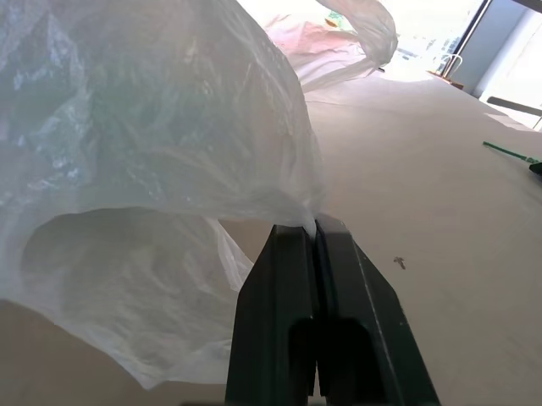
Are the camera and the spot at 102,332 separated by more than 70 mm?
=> yes
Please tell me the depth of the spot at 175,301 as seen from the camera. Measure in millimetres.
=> 111 mm
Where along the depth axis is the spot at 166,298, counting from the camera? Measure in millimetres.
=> 111 mm
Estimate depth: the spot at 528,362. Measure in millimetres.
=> 137 mm
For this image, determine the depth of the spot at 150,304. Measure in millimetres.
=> 108 mm
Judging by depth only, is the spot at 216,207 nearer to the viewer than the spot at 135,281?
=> yes
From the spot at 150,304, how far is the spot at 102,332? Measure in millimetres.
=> 16 mm
